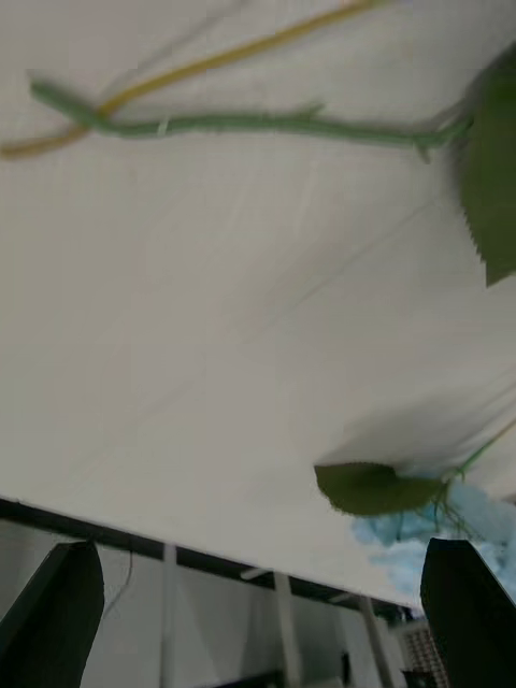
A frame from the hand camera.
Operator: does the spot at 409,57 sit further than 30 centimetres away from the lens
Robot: No.
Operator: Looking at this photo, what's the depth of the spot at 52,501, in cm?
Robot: 37.5 centimetres.
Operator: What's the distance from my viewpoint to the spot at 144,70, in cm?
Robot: 15.8 centimetres.
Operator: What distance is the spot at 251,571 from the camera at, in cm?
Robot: 266.0 centimetres.
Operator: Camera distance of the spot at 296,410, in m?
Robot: 0.321 metres.
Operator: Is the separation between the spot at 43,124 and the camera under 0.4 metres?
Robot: Yes.
